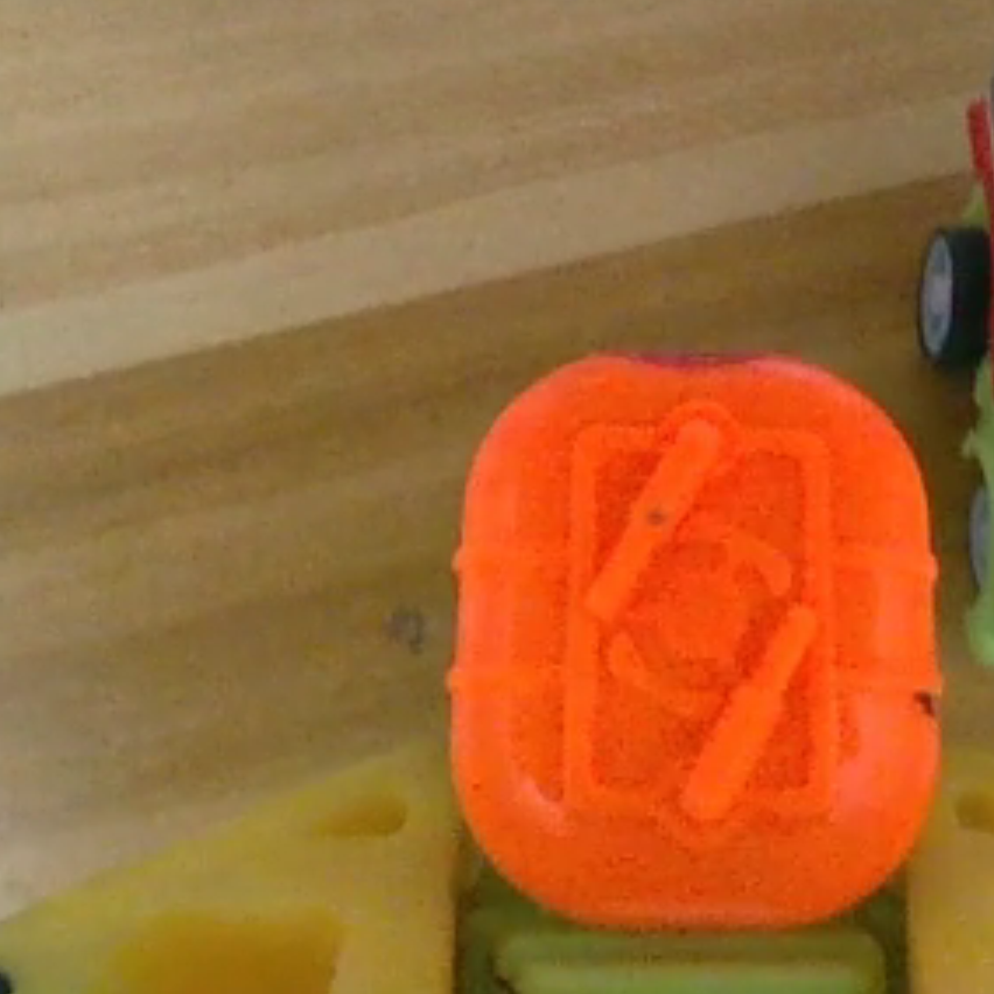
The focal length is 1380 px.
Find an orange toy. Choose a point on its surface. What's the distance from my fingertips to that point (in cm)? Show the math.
Where the fingertips would meet: at (686, 818), depth ≈ 9.4 cm
Orange toy: at (698, 677), depth ≈ 6.6 cm
Ahead = object depth - fingertip depth = 6.6 - 9.4 = -2.8 cm
Right of the fingertips ≈ 0.0 cm
Down from the fingertips ≈ -1.7 cm
Distance = sqrt(ahead^2 + right^2 + down^2) = sqrt((-2.8)^2 + 0.0^2 + (-1.7)^2) = 3.3 cm
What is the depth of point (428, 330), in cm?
12.8
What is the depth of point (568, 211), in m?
0.135
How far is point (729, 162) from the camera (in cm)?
13.8
